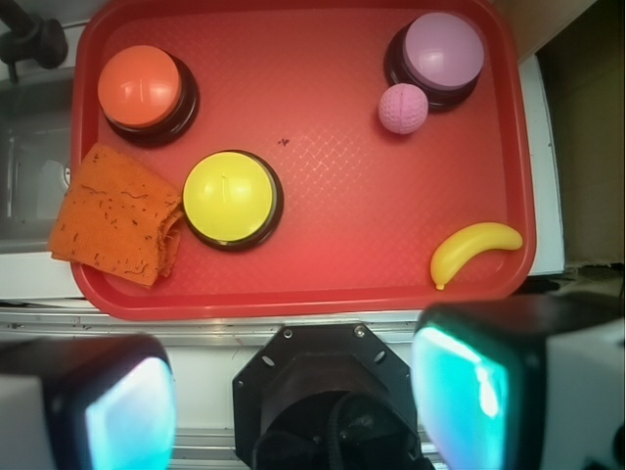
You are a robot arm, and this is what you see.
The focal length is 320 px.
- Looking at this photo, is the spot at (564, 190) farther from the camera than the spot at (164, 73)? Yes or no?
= yes
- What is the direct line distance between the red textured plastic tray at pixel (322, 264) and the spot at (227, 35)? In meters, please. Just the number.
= 0.231
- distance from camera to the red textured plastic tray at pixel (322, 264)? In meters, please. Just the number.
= 0.287
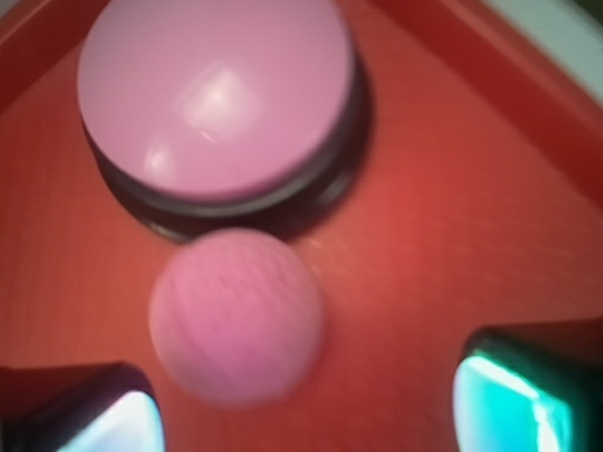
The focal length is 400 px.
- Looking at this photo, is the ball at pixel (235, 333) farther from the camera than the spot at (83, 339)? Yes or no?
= no
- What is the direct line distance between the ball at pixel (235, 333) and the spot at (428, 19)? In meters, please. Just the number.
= 0.117
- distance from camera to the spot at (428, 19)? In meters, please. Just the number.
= 0.130
